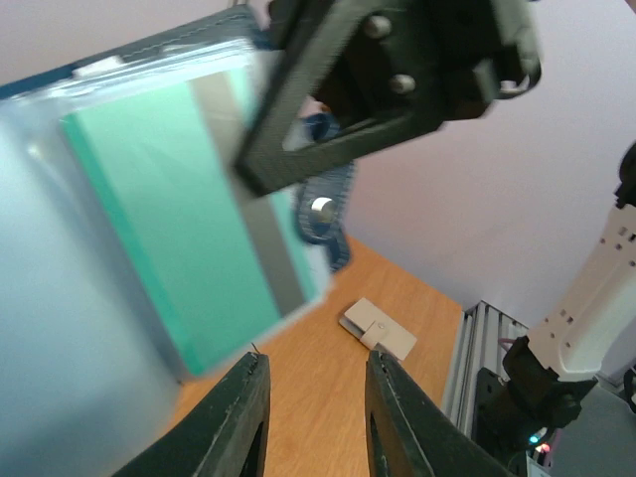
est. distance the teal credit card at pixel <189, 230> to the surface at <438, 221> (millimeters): 707
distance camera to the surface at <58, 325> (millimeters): 102
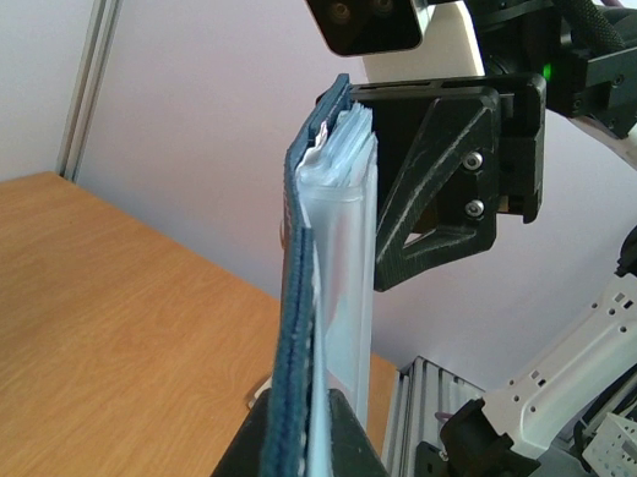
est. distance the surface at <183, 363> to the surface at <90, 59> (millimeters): 541
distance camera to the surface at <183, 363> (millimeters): 580
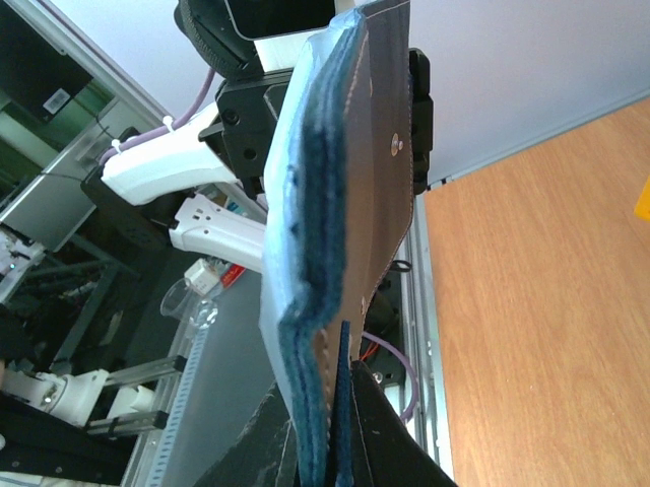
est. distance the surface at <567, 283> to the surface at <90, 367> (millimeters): 3532
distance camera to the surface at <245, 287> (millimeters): 870
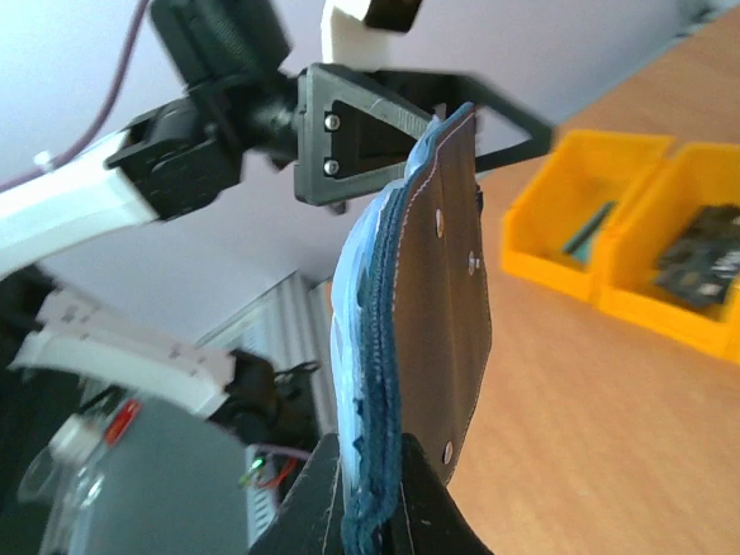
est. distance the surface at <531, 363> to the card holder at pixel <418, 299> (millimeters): 457
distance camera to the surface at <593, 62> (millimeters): 749
